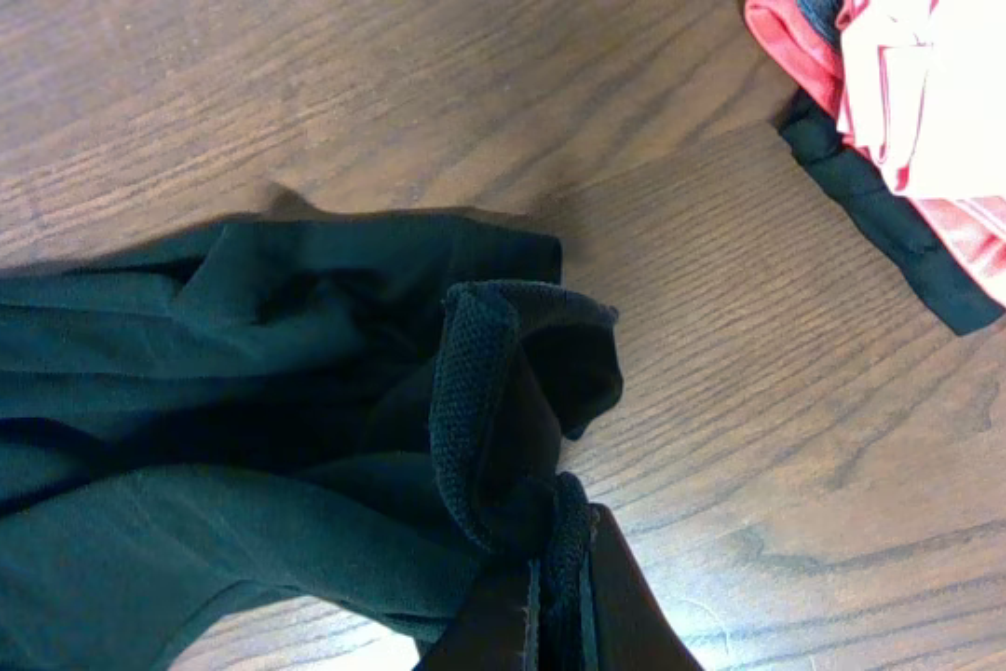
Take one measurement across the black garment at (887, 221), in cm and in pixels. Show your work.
Actual size: about 13.5 cm
Endpoints: (788, 110), (982, 326)
Apparent size = sqrt((982 - 788)^2 + (326 - 110)^2) = 290 px
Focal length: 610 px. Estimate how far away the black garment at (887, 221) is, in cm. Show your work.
Depth = focal length * actual size / apparent size = 610 * 13.5 / 290 = 28.4 cm
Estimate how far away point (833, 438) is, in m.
0.287
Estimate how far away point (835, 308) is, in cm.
28.8
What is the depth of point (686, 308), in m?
0.290
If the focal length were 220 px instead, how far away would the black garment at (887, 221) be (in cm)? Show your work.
Depth = focal length * actual size / apparent size = 220 * 13.5 / 290 = 10.2 cm
